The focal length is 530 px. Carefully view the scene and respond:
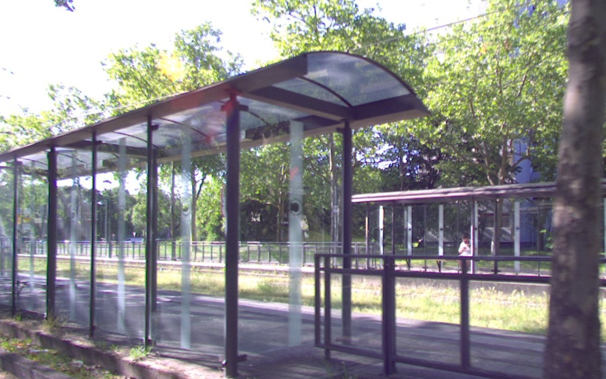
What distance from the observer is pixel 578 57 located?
2.78m

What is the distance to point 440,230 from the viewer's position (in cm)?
1743

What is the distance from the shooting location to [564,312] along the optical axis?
8.26m

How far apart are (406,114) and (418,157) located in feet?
135

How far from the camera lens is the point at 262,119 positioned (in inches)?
260

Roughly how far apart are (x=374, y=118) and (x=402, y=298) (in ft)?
21.0

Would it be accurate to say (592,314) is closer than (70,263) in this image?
No

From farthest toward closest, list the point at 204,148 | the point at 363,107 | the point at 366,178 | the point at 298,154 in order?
the point at 366,178
the point at 204,148
the point at 363,107
the point at 298,154

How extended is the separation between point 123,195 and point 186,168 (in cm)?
128

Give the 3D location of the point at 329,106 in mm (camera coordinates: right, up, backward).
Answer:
(281, 789, -5329)

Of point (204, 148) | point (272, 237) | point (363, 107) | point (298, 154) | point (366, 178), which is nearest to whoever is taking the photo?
point (298, 154)

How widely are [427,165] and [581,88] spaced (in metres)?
42.8

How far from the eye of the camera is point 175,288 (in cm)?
1553

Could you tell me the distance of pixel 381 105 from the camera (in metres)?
5.36

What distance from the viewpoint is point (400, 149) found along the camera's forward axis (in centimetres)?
3631

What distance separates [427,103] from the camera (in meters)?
5.13

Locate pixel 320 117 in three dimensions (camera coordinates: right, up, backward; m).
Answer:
(0.21, 0.77, -5.97)

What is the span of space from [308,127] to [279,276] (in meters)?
13.1

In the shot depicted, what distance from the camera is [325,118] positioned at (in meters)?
5.92

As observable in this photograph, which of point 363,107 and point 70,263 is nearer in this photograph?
point 363,107

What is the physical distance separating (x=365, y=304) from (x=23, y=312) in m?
5.98

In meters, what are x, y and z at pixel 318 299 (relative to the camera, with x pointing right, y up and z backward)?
(0.36, -2.40, -11.90)
